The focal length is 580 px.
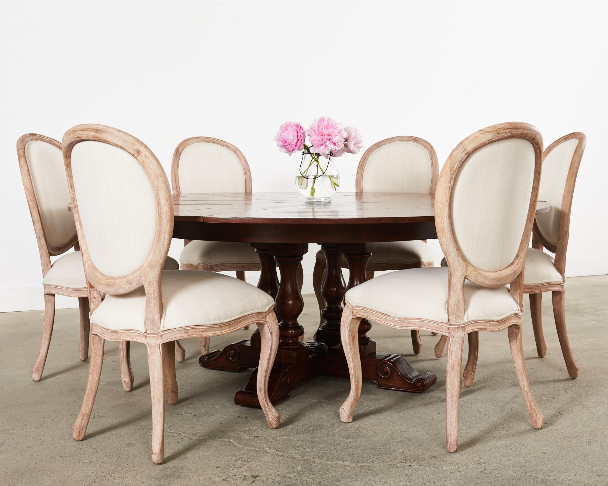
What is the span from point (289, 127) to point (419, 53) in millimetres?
2570

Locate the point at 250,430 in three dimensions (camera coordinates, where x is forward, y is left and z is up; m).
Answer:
(1.99, 0.18, -0.64)

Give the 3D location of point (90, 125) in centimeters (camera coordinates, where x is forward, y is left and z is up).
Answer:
(166, 61, 33)

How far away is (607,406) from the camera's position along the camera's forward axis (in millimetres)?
2182

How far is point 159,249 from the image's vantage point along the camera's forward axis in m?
1.70

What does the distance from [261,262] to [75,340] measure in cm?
132

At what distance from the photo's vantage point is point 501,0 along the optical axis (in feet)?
15.3

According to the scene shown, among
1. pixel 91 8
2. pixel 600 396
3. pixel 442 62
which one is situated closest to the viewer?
pixel 600 396

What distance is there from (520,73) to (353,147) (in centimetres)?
305

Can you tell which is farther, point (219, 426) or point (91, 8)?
point (91, 8)

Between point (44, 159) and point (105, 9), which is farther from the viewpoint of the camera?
point (105, 9)

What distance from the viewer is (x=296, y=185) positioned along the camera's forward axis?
2.47 metres

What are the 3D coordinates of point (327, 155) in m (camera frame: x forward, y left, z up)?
(2.38, -0.10, 0.36)

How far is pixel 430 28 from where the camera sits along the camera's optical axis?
4508 millimetres

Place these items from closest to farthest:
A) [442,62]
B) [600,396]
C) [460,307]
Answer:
[460,307] → [600,396] → [442,62]

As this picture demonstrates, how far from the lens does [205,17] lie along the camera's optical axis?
4043 millimetres

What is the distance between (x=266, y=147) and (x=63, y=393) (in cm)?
239

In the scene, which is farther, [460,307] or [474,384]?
[474,384]

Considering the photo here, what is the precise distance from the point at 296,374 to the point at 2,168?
262cm

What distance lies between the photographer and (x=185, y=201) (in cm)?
254

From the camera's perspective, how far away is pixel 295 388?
240cm

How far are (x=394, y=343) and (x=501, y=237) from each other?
1471mm

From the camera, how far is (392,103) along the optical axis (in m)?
4.49
